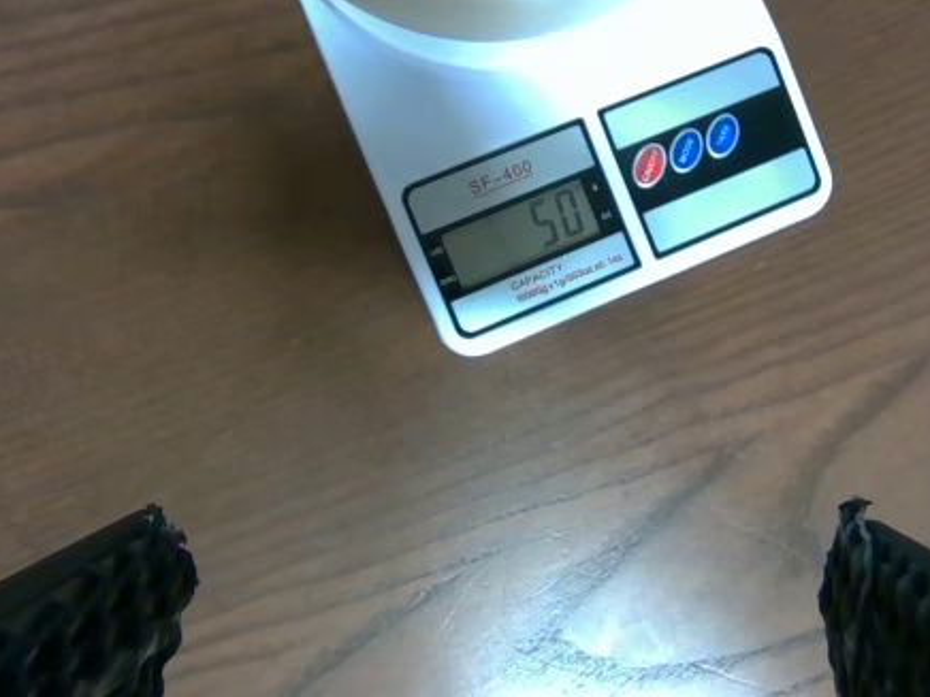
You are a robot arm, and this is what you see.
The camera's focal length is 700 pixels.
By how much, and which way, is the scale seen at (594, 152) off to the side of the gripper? 1.1in to the right
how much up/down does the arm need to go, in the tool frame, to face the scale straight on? 0.7in up
